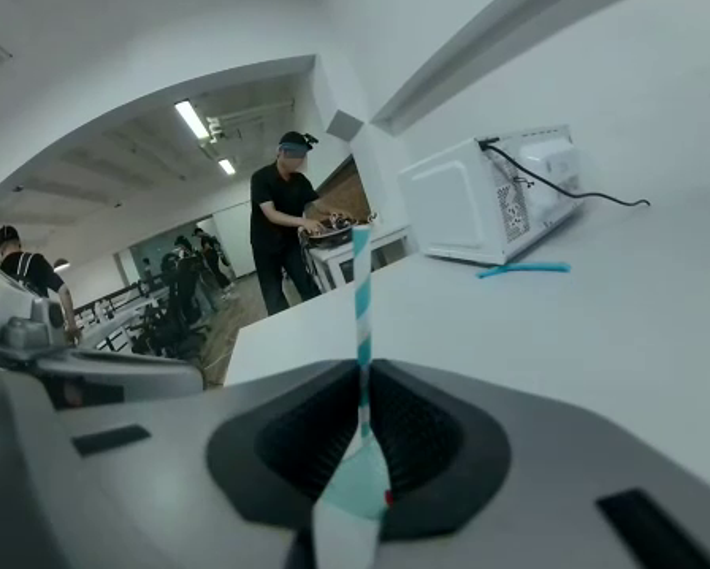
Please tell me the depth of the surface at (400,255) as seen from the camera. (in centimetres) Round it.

184cm

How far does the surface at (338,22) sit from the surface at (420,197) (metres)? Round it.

1.72m

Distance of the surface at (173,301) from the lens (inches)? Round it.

92in

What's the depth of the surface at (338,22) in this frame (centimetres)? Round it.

108cm

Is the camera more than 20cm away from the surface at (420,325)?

Yes

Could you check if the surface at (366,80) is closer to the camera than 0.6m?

No

